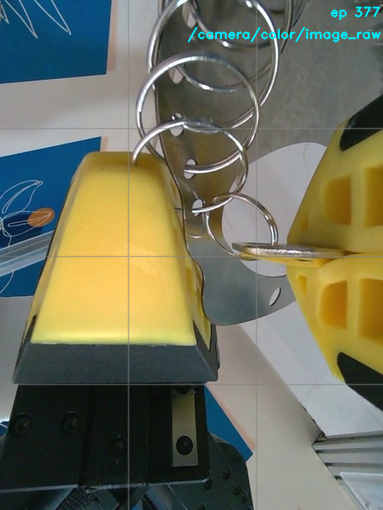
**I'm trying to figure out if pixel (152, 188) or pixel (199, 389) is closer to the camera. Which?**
pixel (152, 188)

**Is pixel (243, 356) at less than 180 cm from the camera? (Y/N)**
Y.

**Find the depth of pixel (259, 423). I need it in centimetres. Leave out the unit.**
68.6

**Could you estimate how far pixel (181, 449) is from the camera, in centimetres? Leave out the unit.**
10.9

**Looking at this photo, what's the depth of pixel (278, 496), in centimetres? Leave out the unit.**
62.2

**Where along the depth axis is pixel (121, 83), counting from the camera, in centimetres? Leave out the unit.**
54.3

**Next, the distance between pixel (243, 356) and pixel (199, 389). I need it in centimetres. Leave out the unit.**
67.5

